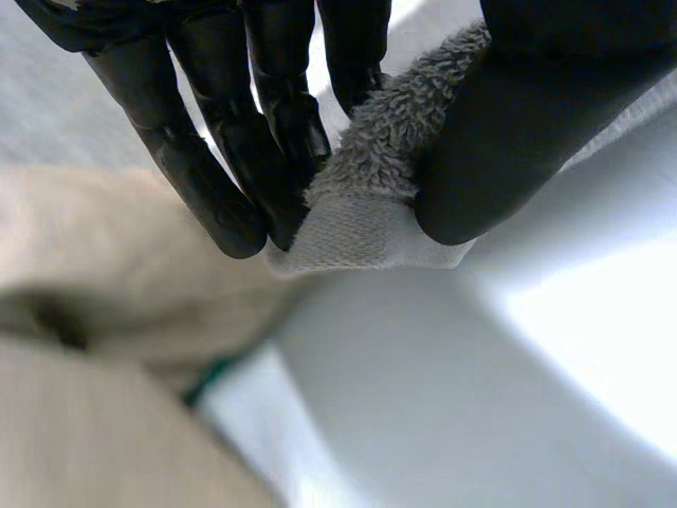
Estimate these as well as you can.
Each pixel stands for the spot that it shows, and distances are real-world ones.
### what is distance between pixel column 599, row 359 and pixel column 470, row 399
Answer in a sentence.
It comes to 43 millimeters.

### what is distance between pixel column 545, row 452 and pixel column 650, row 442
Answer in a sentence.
It comes to 28 millimeters.

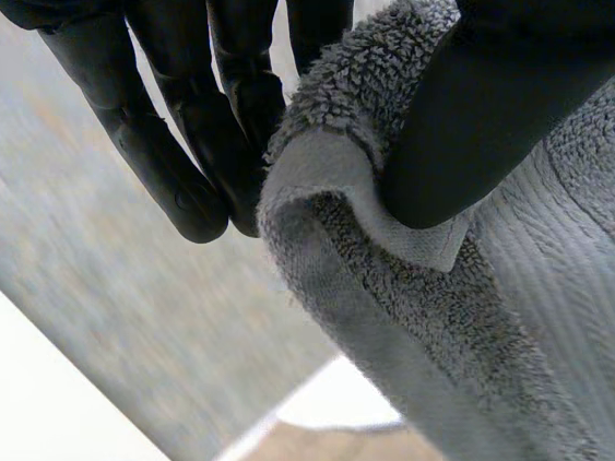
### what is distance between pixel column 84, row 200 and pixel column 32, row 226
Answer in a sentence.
It comes to 84 millimeters.

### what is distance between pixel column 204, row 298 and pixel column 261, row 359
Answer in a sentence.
It comes to 146 millimeters.

